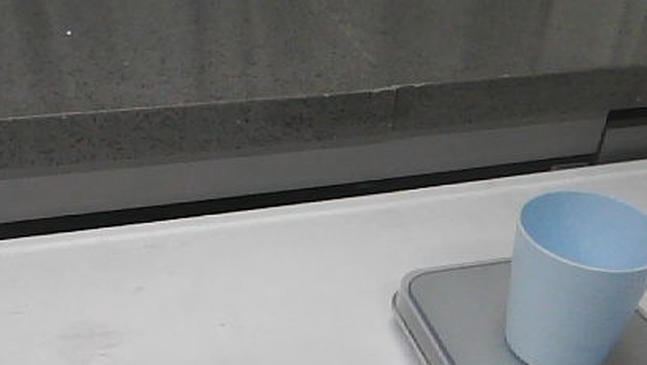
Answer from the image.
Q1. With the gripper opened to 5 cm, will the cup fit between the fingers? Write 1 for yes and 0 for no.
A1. 0

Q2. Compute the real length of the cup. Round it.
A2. About 10 cm.

